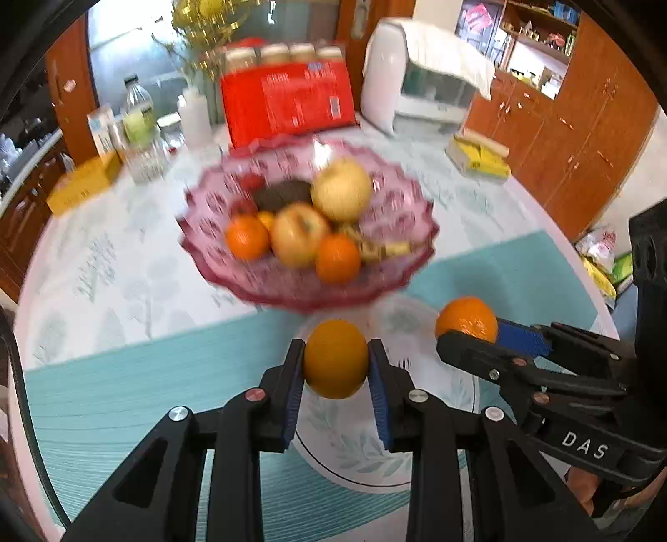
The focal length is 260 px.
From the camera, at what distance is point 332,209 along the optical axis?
0.823 ft

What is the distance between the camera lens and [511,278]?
320 millimetres

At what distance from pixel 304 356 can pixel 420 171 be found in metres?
0.453

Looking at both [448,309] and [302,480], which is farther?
[302,480]

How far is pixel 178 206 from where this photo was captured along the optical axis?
324 mm

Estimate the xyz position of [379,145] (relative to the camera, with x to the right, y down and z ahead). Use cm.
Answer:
(10.1, -29.1, 48.2)

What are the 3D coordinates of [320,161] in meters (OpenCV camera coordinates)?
(-0.016, -0.175, 0.340)

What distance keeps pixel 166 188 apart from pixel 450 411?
46.7 cm

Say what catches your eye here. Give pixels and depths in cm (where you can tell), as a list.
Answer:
- teal striped mat (125, 384): 18.4 cm
- pink patterned fruit bowl (217, 250): 23.2 cm
- smooth yellow-orange orange (336, 364): 10.1 cm
- pink glass fruit bowl (400, 267)

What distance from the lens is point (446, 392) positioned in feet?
0.732

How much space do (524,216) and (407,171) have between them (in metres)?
0.283

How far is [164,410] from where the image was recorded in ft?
0.593

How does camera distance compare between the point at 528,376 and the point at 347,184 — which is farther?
the point at 347,184

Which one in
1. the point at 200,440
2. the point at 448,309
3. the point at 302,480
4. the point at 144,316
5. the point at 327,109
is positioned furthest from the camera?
the point at 327,109

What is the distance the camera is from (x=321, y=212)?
25.9cm

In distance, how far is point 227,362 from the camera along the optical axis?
0.716 feet

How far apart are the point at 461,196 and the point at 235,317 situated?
42.6 cm

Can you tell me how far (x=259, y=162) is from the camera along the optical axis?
314 millimetres
